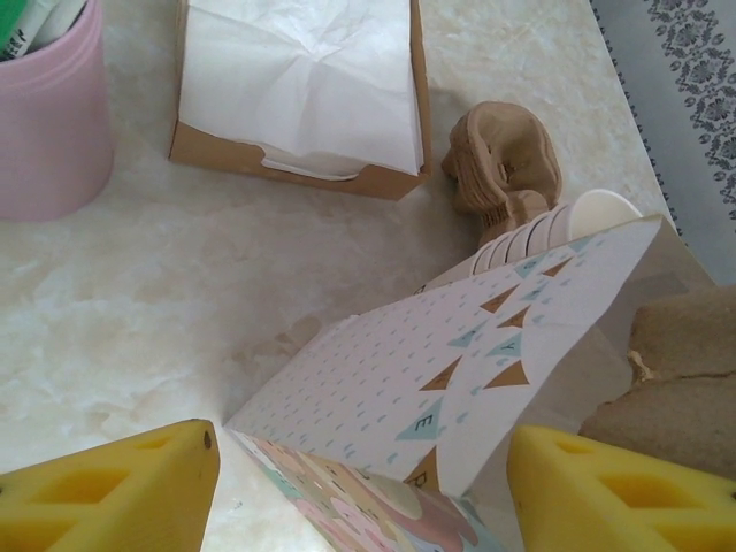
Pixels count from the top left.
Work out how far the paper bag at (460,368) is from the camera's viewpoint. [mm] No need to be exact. 137 mm
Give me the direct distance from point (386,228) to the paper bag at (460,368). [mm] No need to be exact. 295 mm
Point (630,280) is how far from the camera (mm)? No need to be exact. 121 mm
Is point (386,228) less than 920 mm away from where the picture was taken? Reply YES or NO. YES
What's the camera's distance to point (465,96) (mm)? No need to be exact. 512 mm
